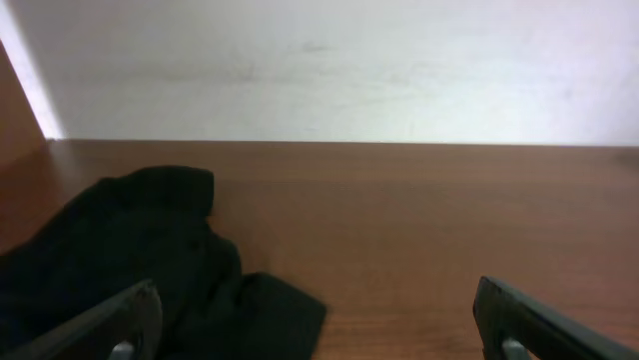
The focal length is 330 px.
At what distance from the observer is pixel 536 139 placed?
2.012ft

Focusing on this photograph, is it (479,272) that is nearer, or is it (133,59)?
(479,272)

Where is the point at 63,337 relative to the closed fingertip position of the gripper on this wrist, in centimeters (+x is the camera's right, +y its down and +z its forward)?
(-4.9, -0.3, -3.3)

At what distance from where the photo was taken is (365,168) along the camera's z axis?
534mm

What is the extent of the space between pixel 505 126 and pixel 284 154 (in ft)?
1.365

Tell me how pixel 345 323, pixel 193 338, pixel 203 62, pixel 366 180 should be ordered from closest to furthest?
pixel 193 338
pixel 345 323
pixel 366 180
pixel 203 62

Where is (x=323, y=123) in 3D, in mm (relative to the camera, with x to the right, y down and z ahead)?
(6, -108, 614)

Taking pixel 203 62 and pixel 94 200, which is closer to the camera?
pixel 94 200

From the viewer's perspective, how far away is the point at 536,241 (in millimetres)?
379

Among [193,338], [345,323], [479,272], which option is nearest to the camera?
[193,338]

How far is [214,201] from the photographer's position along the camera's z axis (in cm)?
45.0

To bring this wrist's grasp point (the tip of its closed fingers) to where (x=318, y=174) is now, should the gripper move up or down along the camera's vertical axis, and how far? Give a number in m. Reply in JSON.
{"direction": "up", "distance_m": 0.044}

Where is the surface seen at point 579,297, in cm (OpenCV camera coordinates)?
(24.9, 11.2, 30.8)

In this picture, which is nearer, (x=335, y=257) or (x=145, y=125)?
(x=335, y=257)

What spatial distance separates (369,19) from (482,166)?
0.306 m

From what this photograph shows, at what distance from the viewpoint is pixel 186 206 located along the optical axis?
399mm

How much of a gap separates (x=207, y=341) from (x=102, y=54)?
0.557 meters

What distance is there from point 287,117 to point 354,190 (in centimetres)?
22.2

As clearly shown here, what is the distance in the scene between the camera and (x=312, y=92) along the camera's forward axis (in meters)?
0.586

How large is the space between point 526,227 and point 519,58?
31.1 cm

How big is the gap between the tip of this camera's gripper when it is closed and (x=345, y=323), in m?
0.210

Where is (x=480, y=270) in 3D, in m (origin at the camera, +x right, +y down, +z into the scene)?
(0.168, 0.094, 0.339)

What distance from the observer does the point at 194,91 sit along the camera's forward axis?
0.593m

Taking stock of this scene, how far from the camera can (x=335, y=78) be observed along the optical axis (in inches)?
22.52

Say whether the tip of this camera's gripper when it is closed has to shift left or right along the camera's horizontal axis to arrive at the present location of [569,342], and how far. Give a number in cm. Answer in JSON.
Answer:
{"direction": "right", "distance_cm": 4.8}

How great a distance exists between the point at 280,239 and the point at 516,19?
1.661 feet

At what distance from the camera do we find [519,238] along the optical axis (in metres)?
0.382
